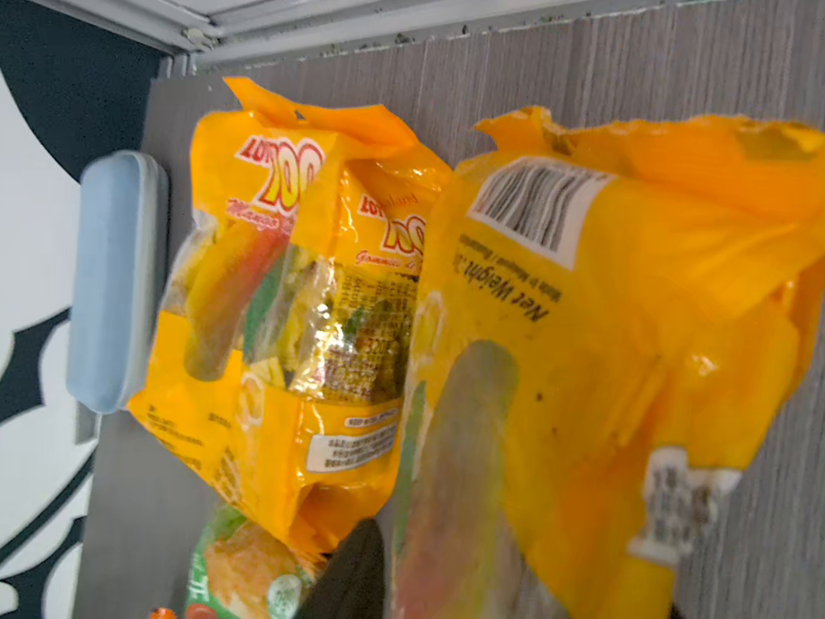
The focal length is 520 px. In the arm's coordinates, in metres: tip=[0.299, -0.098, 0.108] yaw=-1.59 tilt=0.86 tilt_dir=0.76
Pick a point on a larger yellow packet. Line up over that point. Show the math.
Larger yellow packet: at (272, 299)
Spot straight below the gripper: (672, 439)
Error right in the picture ~ -0.135 m
Error up in the picture ~ 0.044 m
Picture right, in the arm's axes = (cos(yaw), sin(yaw)) = (cos(-1.59), sin(-1.59)) = (-0.019, -1.000)
Picture up, in the arm's axes = (-sin(yaw), cos(yaw)) = (1.000, -0.019)
Move = error right * picture right + error up * picture up = -0.135 * (-0.019, -1.000) + 0.044 * (1.000, -0.019) = (0.047, 0.134) m
New position = tip + move = (0.299, -0.098) + (0.047, 0.134) = (0.346, 0.036) m
Distance to move = sqrt(0.047**2 + 0.134**2) = 0.142 m
Lined up before moving (within 0.02 m)? 0.142 >= 0.02, so no
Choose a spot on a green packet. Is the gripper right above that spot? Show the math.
Green packet: at (248, 579)
Spot straight below the gripper: (672, 439)
Error right in the picture ~ -0.172 m
Error up in the picture ~ -0.070 m
Picture right, in the arm's axes = (cos(yaw), sin(yaw)) = (cos(-1.59), sin(-1.59)) = (-0.019, -1.000)
Picture up, in the arm's axes = (-sin(yaw), cos(yaw)) = (1.000, -0.019)
Move = error right * picture right + error up * picture up = -0.172 * (-0.019, -1.000) + (-0.070) * (1.000, -0.019) = (-0.067, 0.173) m
New position = tip + move = (0.299, -0.098) + (-0.067, 0.173) = (0.232, 0.075) m
Distance to move = sqrt((-0.067)**2 + 0.173**2) = 0.186 m
Lined up (within 0.02 m)? 0.186 >= 0.02, so no
